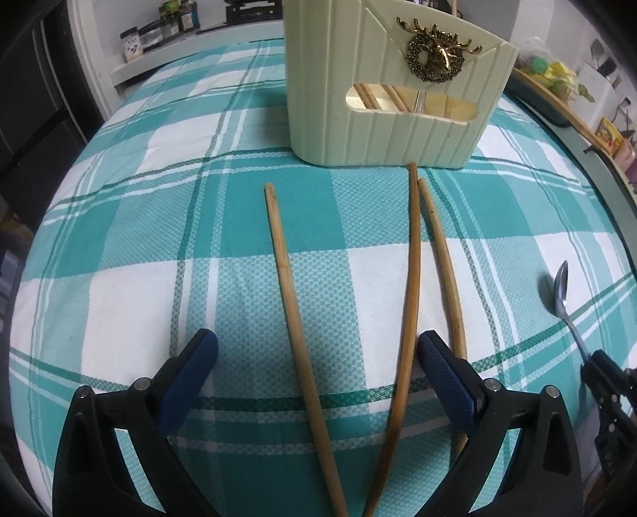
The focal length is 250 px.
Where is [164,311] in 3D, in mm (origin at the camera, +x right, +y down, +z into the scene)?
(-84, 27, 116)

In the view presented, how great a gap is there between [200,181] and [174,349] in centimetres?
12.0

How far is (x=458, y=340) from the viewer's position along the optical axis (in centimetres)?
10.7

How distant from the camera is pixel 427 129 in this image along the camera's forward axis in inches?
5.52

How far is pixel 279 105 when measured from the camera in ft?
0.710

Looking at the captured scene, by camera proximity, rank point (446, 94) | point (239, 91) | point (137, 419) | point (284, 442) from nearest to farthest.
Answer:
1. point (137, 419)
2. point (284, 442)
3. point (446, 94)
4. point (239, 91)

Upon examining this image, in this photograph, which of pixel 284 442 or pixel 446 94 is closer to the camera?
pixel 284 442

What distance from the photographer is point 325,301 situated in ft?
0.400

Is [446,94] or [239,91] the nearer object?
[446,94]

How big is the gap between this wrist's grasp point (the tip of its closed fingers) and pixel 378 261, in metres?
0.050

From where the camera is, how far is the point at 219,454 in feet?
0.273

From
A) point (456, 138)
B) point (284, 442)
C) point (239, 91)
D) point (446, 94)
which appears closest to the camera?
point (284, 442)

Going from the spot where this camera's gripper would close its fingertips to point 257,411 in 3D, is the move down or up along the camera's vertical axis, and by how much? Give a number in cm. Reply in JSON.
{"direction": "down", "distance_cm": 3.3}

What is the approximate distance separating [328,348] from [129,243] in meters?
0.149

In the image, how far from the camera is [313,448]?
0.088m

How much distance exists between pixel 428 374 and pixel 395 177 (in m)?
0.132

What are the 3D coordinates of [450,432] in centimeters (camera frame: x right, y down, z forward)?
(6.7, 8.4, 8.8)

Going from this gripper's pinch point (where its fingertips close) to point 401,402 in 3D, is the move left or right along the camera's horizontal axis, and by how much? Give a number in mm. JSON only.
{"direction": "right", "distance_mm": 40}

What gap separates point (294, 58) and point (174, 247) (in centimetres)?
13.5

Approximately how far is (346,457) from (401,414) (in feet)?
0.107

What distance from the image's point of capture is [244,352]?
0.356 feet

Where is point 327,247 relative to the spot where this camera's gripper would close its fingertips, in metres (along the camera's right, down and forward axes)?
(0.006, -0.044, 0.006)

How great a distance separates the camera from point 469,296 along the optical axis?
122 millimetres

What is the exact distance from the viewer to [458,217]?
0.150m

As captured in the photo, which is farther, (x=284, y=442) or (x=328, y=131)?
(x=328, y=131)

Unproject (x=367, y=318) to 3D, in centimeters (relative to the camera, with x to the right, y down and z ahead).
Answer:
(2.5, 2.7, 11.8)

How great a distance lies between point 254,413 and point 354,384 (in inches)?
1.90
